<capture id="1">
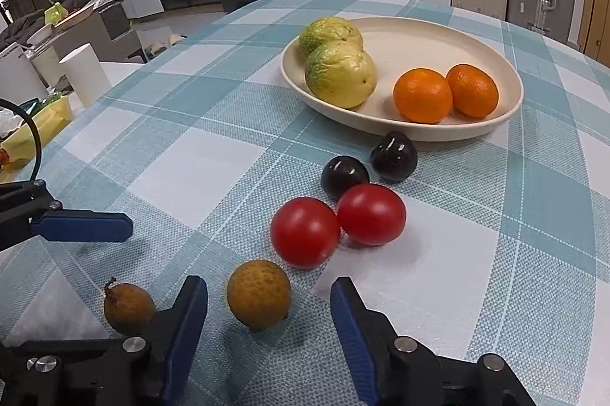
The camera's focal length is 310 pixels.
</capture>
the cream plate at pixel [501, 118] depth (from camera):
14.0 centimetres.
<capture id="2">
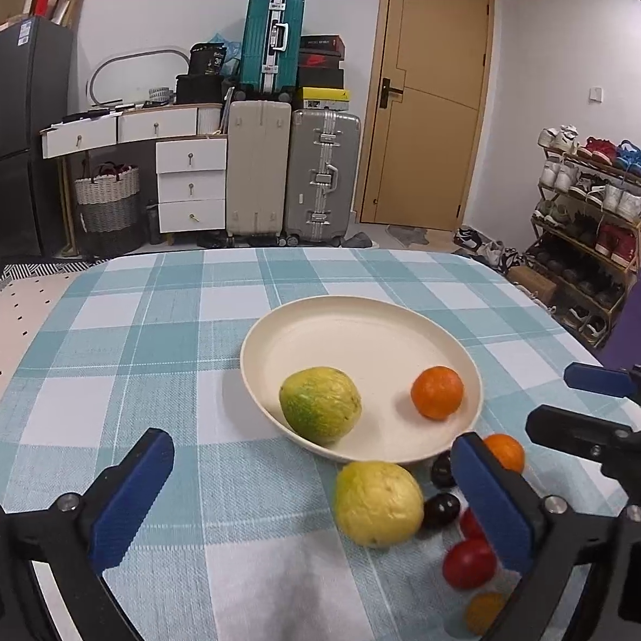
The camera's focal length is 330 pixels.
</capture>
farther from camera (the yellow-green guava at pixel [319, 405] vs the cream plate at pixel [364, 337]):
The cream plate.
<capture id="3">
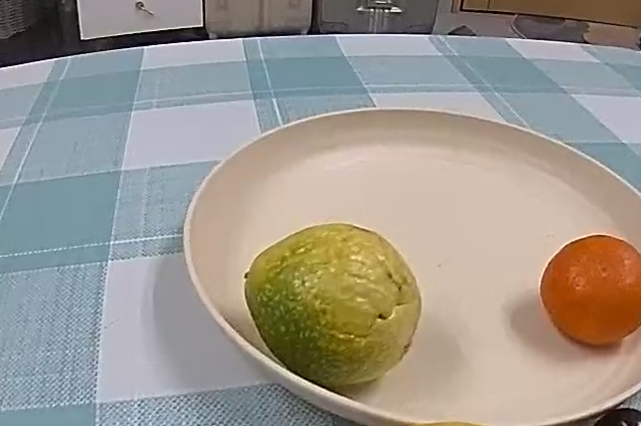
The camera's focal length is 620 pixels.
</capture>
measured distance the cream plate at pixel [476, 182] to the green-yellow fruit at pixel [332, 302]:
17.3 centimetres.
